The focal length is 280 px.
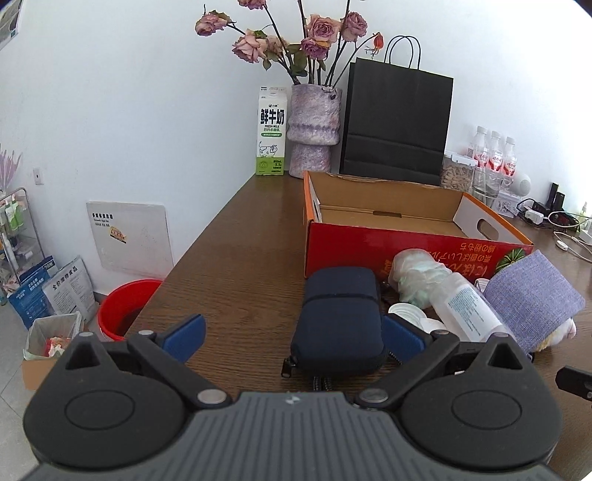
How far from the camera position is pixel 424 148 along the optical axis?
0.602 meters

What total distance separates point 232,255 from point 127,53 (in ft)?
2.828

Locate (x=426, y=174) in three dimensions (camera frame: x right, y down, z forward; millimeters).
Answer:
(338, -186, 631)

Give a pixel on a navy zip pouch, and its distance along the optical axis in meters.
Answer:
(339,318), 0.207 meters

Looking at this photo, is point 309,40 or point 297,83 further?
point 297,83

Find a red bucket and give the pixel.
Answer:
[122,307]

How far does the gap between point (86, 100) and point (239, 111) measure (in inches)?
25.39

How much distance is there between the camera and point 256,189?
0.598 metres

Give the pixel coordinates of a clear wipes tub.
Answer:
(466, 307)

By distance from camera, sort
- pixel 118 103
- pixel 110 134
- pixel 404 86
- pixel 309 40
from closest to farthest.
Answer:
pixel 309 40
pixel 404 86
pixel 118 103
pixel 110 134

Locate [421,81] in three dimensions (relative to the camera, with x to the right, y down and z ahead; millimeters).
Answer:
(312, -403, 532)

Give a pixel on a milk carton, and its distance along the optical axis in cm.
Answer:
[271, 133], 65.1 cm

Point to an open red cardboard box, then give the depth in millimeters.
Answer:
(370, 248), 292 millimeters

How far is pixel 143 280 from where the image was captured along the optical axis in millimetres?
983

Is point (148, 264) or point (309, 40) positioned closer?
point (309, 40)

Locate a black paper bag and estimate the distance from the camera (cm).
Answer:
[398, 126], 59.4 cm

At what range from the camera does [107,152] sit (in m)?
0.808

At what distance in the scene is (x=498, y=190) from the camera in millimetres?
570

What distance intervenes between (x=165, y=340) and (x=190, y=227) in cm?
88.5

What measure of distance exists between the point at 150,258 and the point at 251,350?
95.2cm

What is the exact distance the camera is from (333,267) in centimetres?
28.9

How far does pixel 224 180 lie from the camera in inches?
32.51

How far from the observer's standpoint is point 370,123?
1.969 feet
